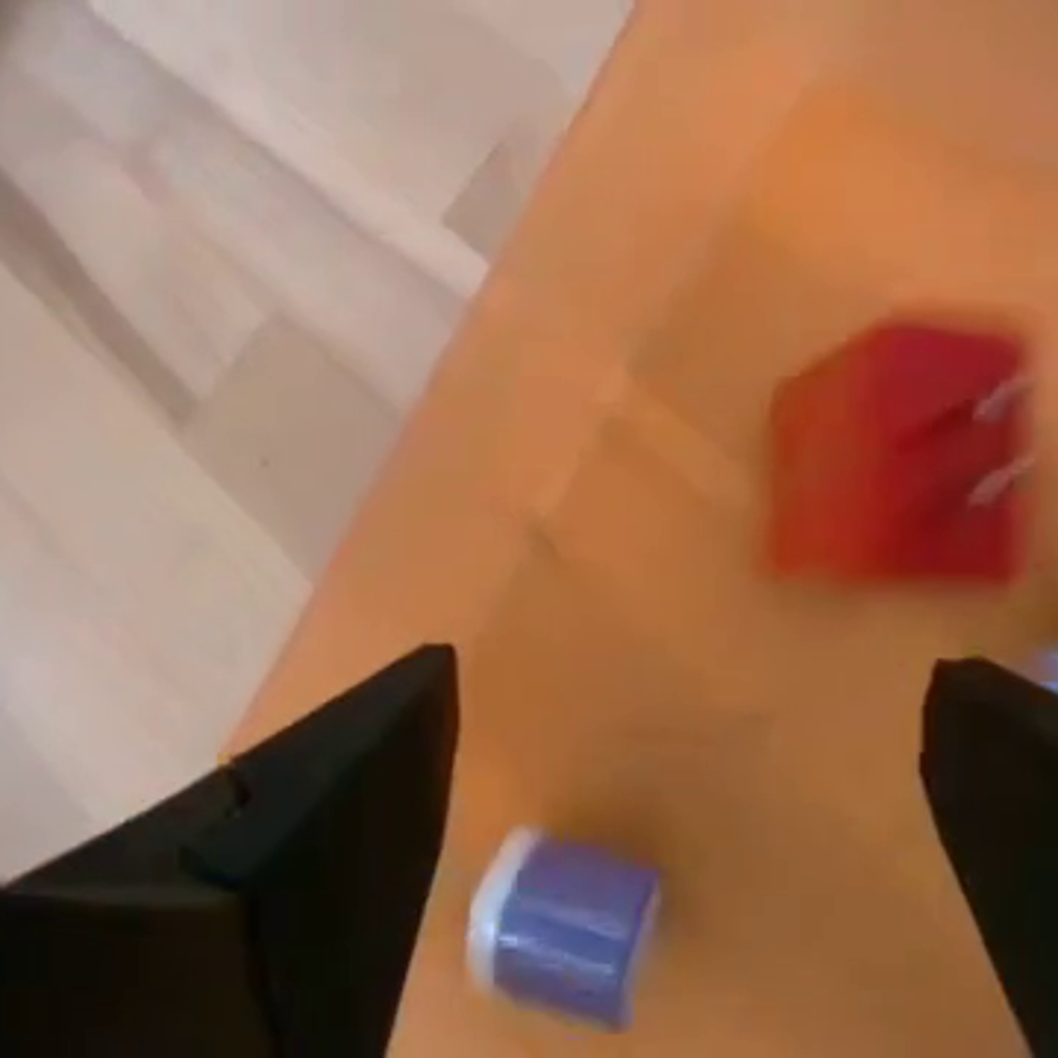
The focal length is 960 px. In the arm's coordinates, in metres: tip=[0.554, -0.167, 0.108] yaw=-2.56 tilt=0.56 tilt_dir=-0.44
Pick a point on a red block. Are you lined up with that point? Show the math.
Red block: pixel (900, 445)
Where the gripper would land: (807, 655)
Error right in the image: about 0.023 m
Error up in the image: about 0.038 m
Image right, in the arm's axes = (cos(yaw), sin(yaw)) = (cos(-2.56), sin(-2.56)) = (-0.836, -0.549)
Image up, in the arm's axes = (-sin(yaw), cos(yaw)) = (0.549, -0.836)
Move = error right * image right + error up * image up = 0.023 * (-0.836, -0.549) + 0.038 * (0.549, -0.836) = (0.002, -0.044) m
New position = tip + move = (0.554, -0.167) + (0.002, -0.044) = (0.556, -0.211) m
Distance to move = sqrt(0.002^2 + (-0.044)^2) = 0.044 m
Lined up (within 0.02 m)? 0.044 >= 0.02, so no
